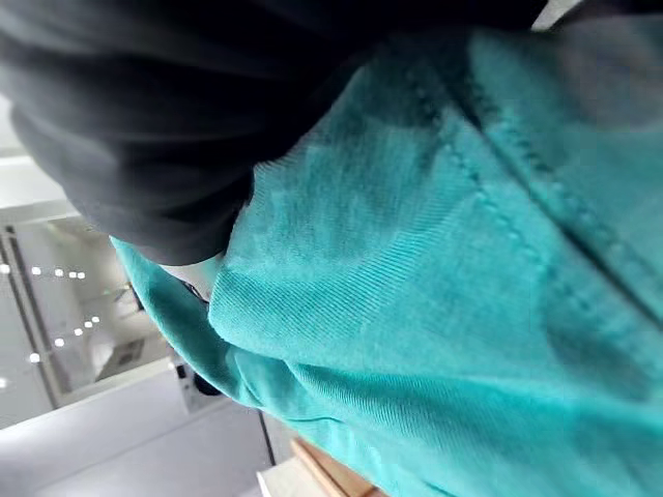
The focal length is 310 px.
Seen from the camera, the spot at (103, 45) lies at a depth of 3.3 cm.
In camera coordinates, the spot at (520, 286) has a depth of 4.6 cm.
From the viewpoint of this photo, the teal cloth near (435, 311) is 5.0 cm away.
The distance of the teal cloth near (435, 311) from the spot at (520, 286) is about 1.2 cm.
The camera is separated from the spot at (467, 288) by 4.8 cm.
